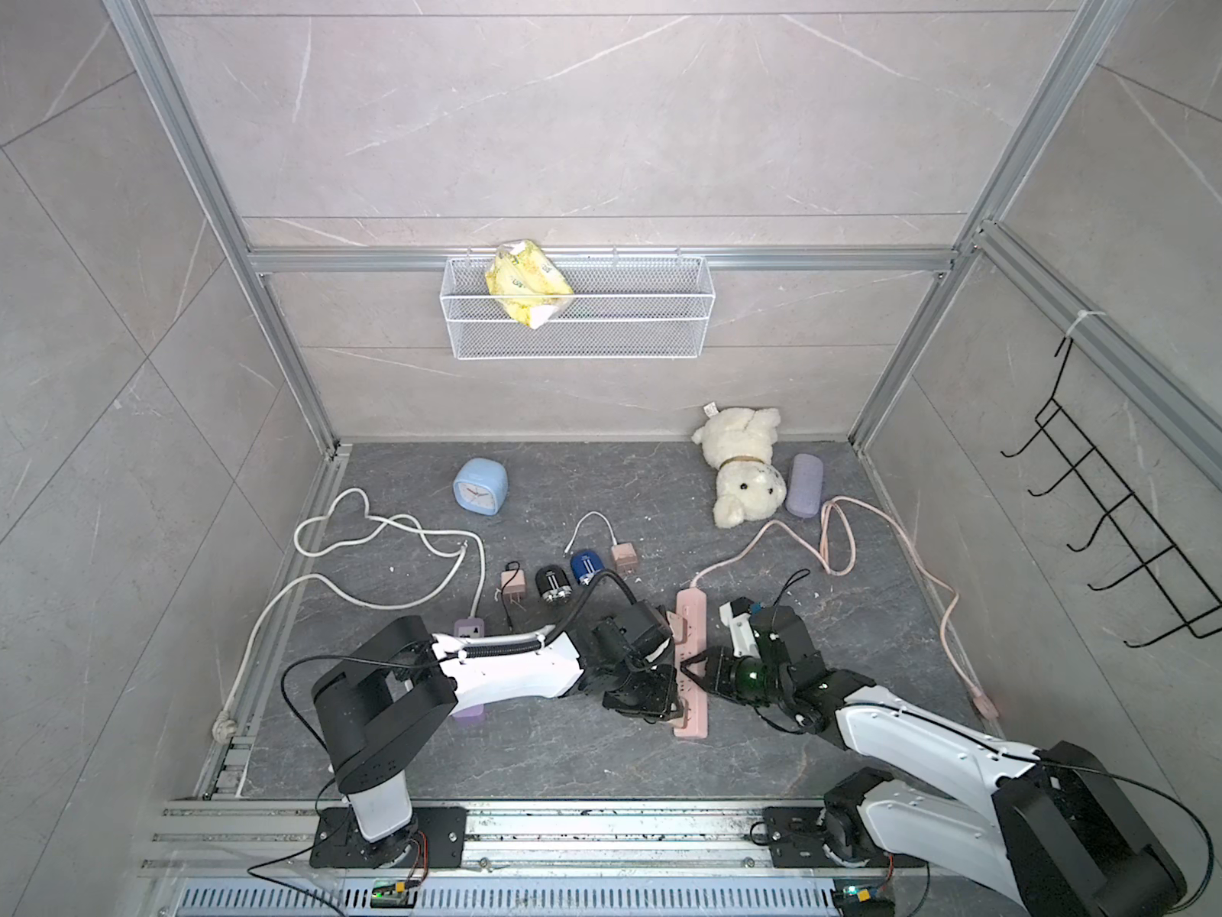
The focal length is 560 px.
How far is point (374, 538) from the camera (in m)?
1.067
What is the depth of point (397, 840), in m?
0.652
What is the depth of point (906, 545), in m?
1.121
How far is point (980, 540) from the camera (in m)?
0.957
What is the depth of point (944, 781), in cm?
51.0
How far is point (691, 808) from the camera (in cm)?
78.6
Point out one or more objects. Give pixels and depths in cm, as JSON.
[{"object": "black electric shaver", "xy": [554, 585], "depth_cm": 96.5}, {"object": "yellow wet wipes pack", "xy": [522, 274], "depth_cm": 88.2}, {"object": "lavender oval case", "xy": [805, 497], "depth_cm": 109.6}, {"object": "cream teddy bear", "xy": [749, 484], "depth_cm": 105.1}, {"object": "aluminium base rail", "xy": [609, 857], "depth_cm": 74.4}, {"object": "white wire mesh basket", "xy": [653, 304], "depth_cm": 91.9}]
